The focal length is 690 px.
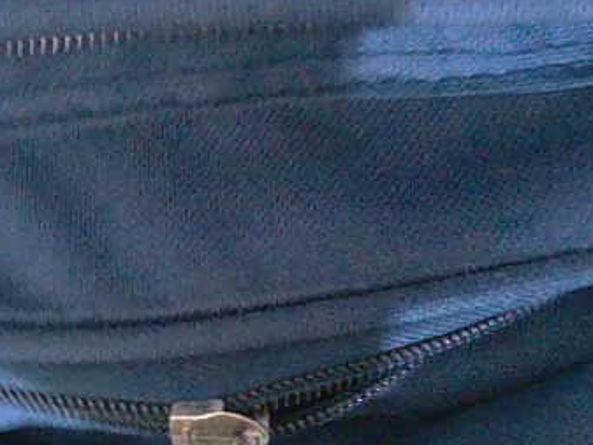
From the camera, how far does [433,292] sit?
0.347 ft

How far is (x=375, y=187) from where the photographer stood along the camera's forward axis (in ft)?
0.341

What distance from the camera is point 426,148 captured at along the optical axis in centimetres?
10.5

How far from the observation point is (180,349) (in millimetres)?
105

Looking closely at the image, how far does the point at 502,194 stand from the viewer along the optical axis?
0.107 metres

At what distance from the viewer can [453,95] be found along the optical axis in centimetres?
10.5

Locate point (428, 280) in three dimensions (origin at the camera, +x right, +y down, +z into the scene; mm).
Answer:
(20, 9, 105)

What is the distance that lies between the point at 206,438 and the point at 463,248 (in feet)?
0.161

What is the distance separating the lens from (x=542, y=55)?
0.106 m

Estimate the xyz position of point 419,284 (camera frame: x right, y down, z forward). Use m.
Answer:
(0.018, 0.010, 0.105)

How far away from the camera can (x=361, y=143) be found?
0.104 m

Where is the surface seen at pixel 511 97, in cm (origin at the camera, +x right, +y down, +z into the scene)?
(3.2, -1.8, 10.7)

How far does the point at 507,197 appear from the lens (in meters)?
0.107
